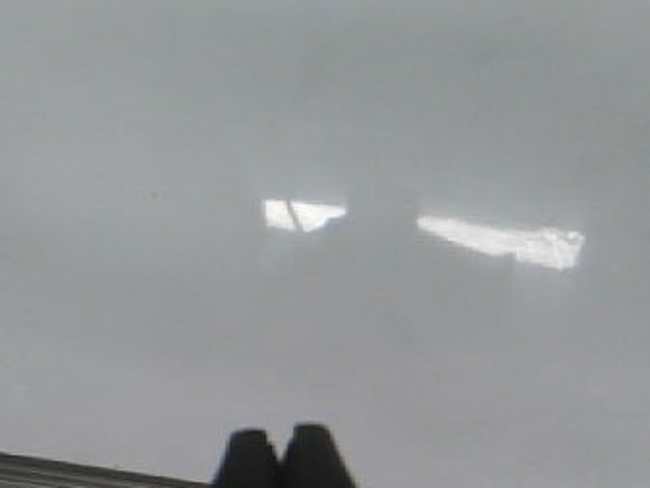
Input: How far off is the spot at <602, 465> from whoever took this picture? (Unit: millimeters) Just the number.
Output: 293
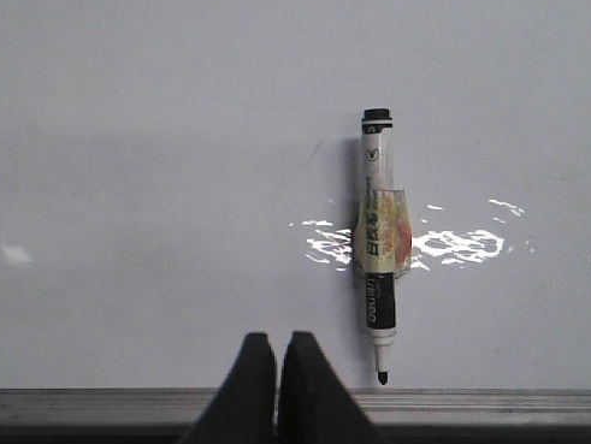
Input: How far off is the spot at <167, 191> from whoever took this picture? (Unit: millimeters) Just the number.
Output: 311
